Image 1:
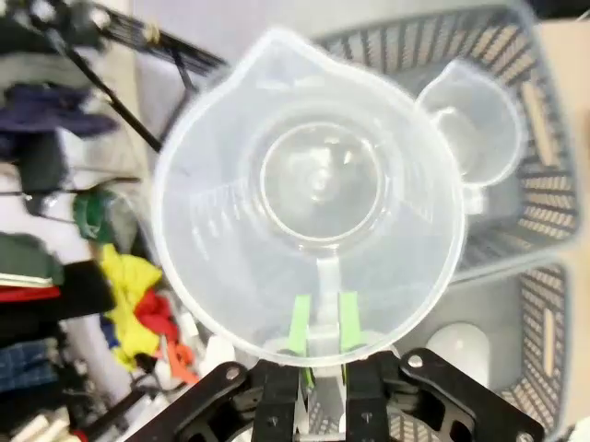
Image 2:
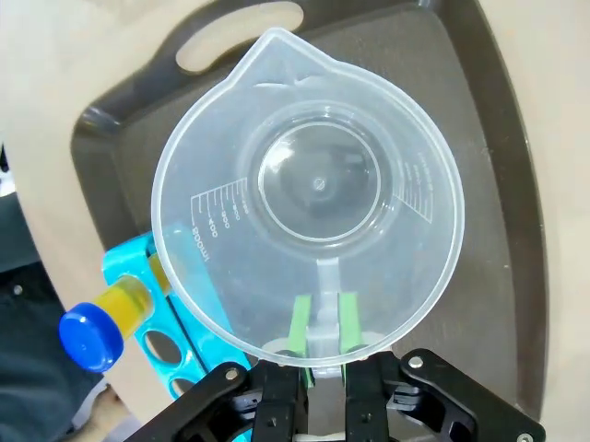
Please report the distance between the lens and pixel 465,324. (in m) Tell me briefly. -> About 0.22 metres from the camera.
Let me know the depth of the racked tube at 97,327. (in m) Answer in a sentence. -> The racked tube at 97,327 sits about 0.13 metres away.
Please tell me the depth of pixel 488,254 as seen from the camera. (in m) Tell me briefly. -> Depth: 0.20 metres.
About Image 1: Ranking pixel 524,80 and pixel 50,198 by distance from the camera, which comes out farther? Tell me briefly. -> Probably pixel 50,198.
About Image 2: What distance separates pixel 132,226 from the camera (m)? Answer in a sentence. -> I'd say 0.23 metres.
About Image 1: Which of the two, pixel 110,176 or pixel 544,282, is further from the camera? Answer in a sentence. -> Pixel 110,176 sits farther back.
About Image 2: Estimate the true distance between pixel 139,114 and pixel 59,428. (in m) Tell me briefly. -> Somewhere around 0.42 metres.
